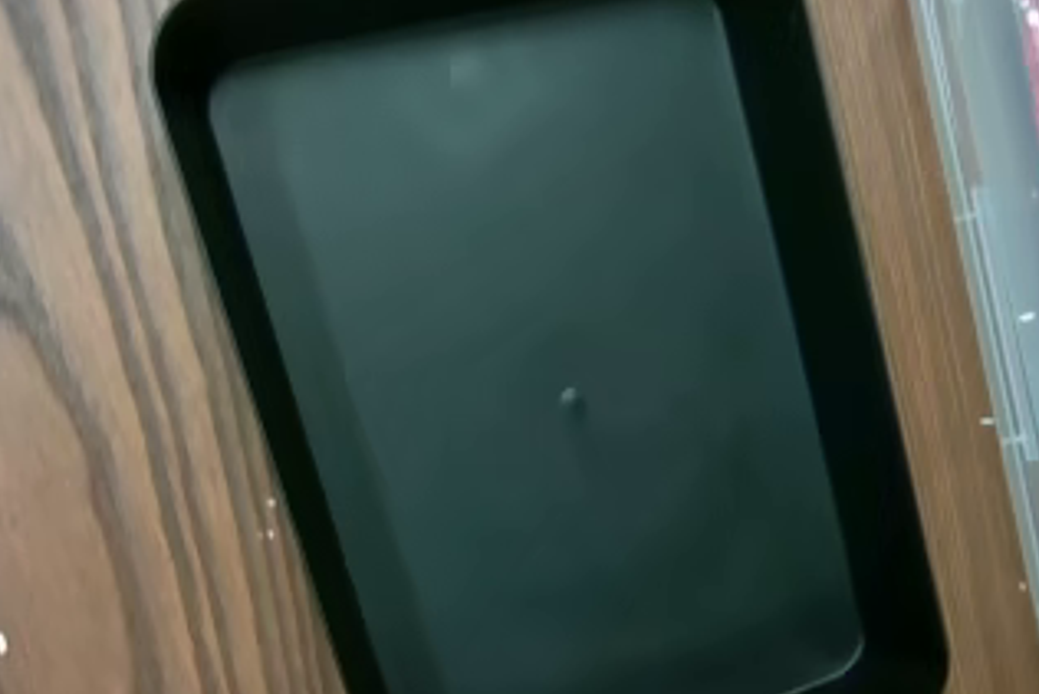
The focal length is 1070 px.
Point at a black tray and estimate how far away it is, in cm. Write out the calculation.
Location: (504, 139)
Edge pixels: (278, 465), (863, 278)
Span in pixels = √((863 - 278)² + (465 - 278)²) = 614 px
Physical span ≈ 19.5 cm
Depth = focal length × physical span / span in pixels = 1070 × 19.5 / 614 = 34.0 cm
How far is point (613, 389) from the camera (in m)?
0.356
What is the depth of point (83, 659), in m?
0.315
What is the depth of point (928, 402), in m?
0.394
